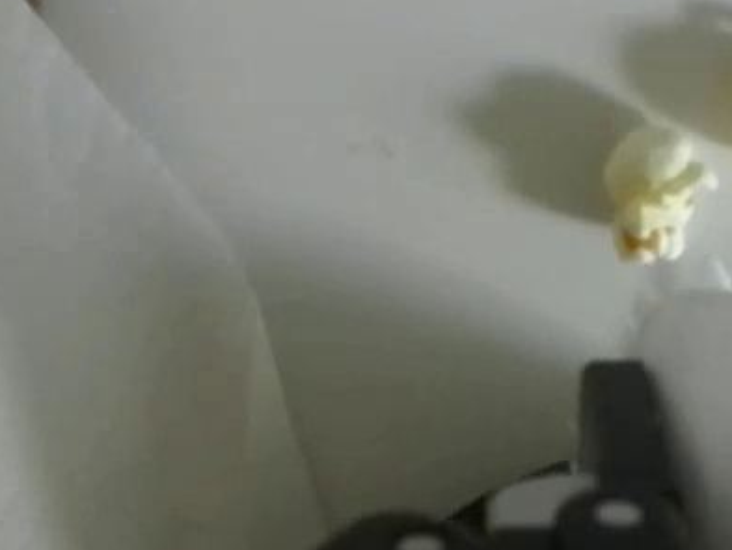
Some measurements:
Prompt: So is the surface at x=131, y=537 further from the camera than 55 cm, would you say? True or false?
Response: False

